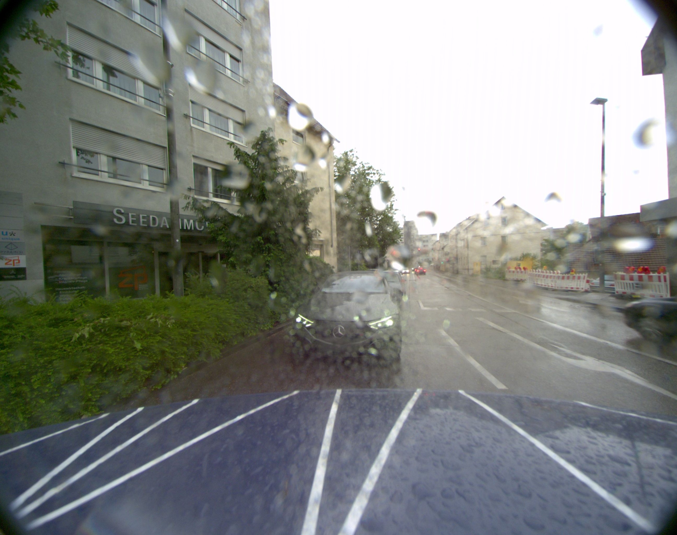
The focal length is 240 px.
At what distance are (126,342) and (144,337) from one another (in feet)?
0.59

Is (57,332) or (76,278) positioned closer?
(57,332)

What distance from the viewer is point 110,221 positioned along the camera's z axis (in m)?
6.98

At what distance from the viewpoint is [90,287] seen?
8.66 meters

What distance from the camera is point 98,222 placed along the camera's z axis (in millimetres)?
6792

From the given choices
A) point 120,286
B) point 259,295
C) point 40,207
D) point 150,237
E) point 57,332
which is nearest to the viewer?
point 57,332

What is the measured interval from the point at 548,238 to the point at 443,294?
81.2 m

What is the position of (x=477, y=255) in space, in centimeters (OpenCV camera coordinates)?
(2139, -227, 3693)

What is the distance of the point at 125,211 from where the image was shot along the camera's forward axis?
7.28m

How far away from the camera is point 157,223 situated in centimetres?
785

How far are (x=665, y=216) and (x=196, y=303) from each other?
15639 millimetres

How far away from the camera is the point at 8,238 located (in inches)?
224

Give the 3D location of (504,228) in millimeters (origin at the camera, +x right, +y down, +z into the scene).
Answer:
(24782, -6278, 35756)

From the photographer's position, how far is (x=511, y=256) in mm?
35665

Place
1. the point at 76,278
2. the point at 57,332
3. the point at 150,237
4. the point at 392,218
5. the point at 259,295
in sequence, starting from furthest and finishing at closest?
the point at 392,218 → the point at 76,278 → the point at 150,237 → the point at 259,295 → the point at 57,332

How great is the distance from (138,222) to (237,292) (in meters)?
4.76

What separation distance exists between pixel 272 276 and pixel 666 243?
14.7m

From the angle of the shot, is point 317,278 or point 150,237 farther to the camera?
point 317,278

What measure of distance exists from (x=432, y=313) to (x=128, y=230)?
409 inches

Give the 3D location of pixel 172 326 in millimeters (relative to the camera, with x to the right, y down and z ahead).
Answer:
(-2588, 866, 3678)

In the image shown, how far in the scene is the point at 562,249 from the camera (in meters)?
64.0

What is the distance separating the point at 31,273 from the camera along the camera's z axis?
596 cm

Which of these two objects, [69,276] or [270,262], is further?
[69,276]
